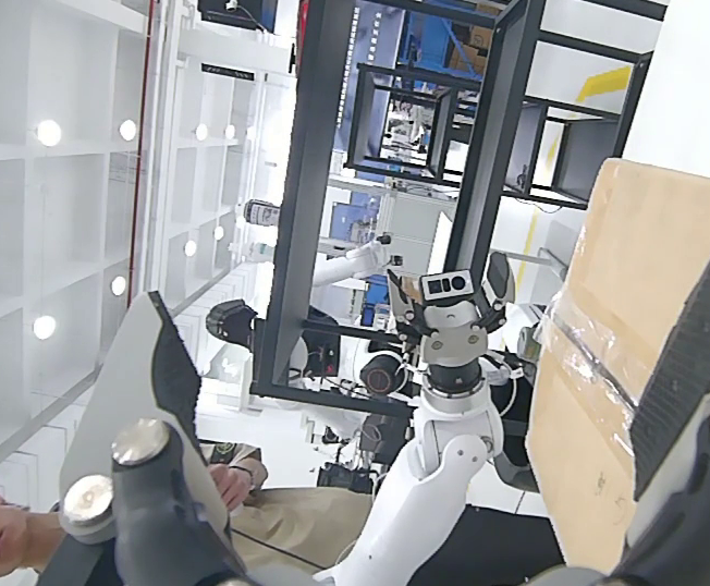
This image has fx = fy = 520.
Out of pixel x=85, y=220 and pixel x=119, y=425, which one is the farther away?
pixel x=85, y=220
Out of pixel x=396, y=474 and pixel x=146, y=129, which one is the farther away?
pixel x=146, y=129
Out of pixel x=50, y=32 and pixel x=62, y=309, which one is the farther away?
pixel x=62, y=309
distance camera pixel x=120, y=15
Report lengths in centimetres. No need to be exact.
483 cm
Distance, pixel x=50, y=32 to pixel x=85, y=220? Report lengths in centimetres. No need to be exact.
167 cm
